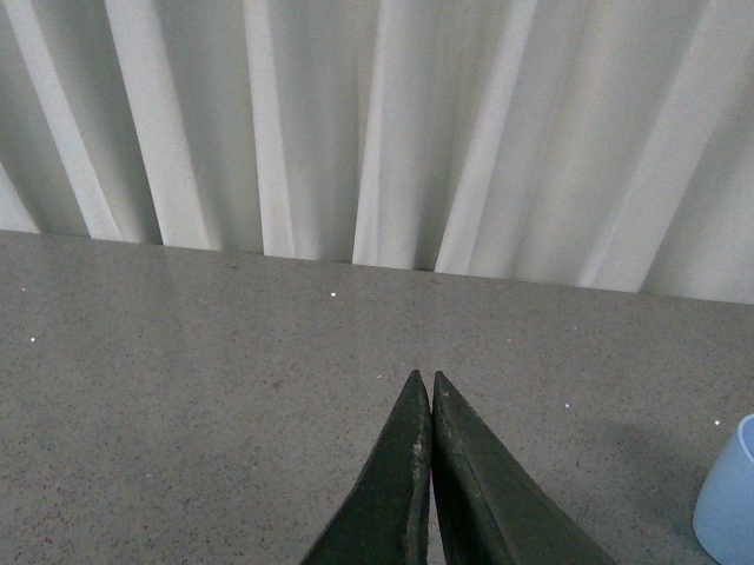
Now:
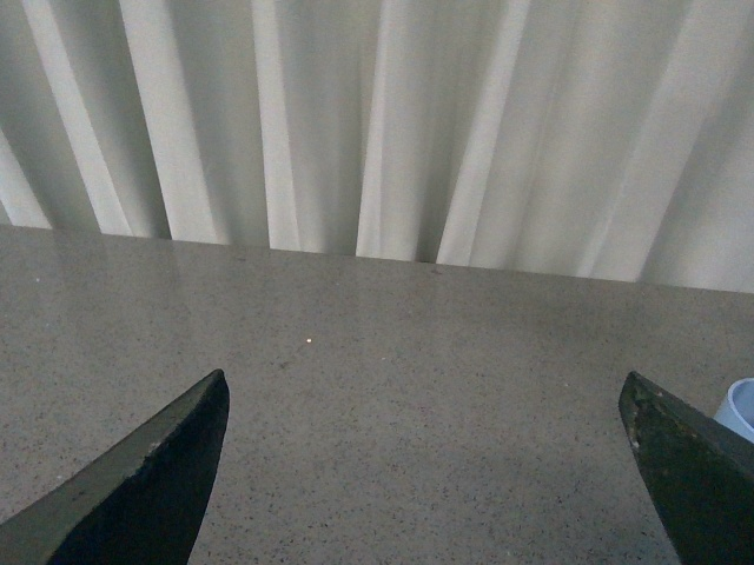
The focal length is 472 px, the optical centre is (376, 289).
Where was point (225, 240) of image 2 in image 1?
[218, 246]
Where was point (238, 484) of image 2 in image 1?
[229, 516]
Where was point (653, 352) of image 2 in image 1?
[656, 369]
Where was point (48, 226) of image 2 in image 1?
[36, 230]
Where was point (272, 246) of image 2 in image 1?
[266, 253]
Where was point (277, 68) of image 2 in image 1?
[270, 72]
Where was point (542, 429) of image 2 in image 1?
[543, 454]
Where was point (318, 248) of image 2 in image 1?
[314, 256]
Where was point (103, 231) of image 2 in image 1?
[92, 236]
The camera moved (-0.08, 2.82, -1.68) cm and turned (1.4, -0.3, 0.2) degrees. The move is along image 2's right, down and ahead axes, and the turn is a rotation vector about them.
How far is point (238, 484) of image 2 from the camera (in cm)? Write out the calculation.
Same point in image 1: (229, 516)
Lens distortion: small
With the camera's turn undone = (229, 516) rotated by (-1.4, 0.3, -0.2) degrees = (231, 531)
Parallax in y = 531 - 484 = 47 px
Pixels from centre = 531 - 289 = 242 px
Depth = (focal length * move down - pixels from centre * move ahead) / parallax = (472 * 2.82 - 242 * (-1.68)) / 47 = (1331.04 - (-406.56)) / 47 = 1737.6 / 47 = 37.0 cm
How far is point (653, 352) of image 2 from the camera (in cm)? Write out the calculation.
Same point in image 1: (656, 369)
Lens distortion: small
With the camera's turn undone = (656, 369) rotated by (-1.4, 0.3, -0.2) degrees = (661, 380)
Parallax in y = 380 - 352 = 28 px
Pixels from centre = 380 - 289 = 91 px
Depth = (focal length * move down - pixels from centre * move ahead) / parallax = (472 * 2.82 - 91 * (-1.68)) / 28 = (1331.04 - (-152.88)) / 28 = 1483.92 / 28 = 53.0 cm
